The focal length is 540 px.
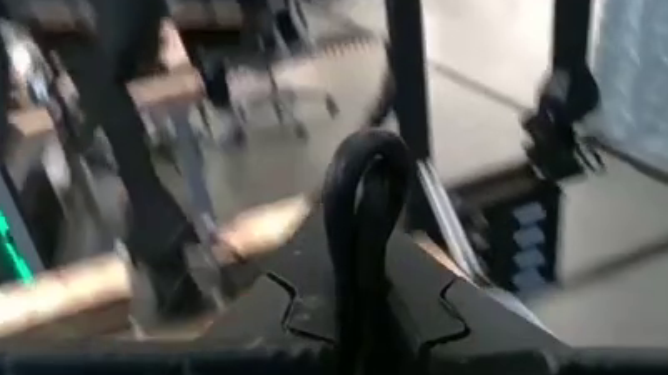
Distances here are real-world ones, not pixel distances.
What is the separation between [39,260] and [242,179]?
1.213m

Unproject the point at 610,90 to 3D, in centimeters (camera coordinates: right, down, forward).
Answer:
(124.9, -44.2, 250.0)

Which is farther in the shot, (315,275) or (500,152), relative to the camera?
(500,152)

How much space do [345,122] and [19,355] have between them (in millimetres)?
3177

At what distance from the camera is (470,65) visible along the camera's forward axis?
358.8cm

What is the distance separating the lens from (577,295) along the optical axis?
5.979ft

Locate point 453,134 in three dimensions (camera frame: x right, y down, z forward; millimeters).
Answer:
(636, -289, 2927)

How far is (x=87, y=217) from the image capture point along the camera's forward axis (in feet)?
7.986

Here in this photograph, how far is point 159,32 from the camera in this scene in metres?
0.267

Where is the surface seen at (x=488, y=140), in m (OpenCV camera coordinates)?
(0.783, -0.242, 2.797)

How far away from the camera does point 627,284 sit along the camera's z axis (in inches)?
72.24

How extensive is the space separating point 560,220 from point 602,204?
1528 mm

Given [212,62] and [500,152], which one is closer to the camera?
[212,62]

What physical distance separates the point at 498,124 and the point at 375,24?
86.57 inches

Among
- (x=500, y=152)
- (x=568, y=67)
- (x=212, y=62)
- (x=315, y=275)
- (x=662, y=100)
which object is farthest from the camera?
(x=500, y=152)

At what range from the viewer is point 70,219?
2.252 meters

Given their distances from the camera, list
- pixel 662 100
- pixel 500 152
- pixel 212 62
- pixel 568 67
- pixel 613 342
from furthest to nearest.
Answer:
pixel 500 152
pixel 662 100
pixel 613 342
pixel 568 67
pixel 212 62

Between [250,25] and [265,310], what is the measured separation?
234 millimetres

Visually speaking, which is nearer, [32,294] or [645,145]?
[32,294]

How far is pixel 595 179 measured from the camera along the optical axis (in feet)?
7.839

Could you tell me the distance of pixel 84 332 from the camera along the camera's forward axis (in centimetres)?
71.2

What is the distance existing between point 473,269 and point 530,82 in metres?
2.731

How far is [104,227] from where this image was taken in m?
2.408
